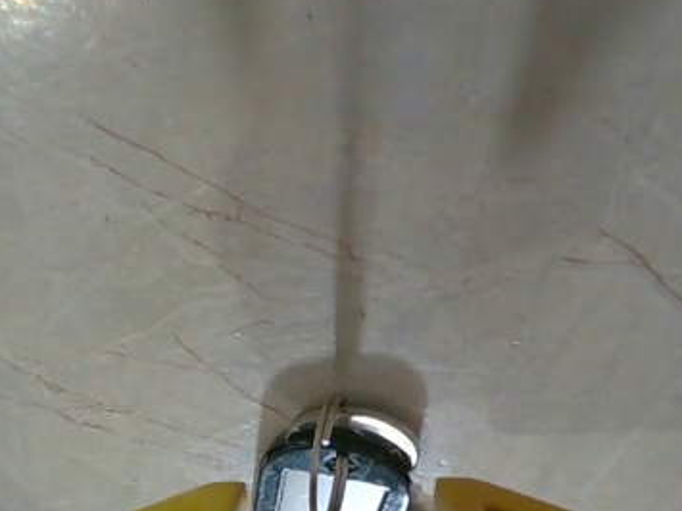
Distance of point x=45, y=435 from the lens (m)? 0.112 m.
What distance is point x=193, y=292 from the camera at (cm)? 8.9 cm.
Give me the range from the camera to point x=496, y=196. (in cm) 7.7 cm.
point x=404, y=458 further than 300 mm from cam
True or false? False.
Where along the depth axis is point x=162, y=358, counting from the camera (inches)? 3.9 in.
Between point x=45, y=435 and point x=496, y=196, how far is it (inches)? 3.0 in.
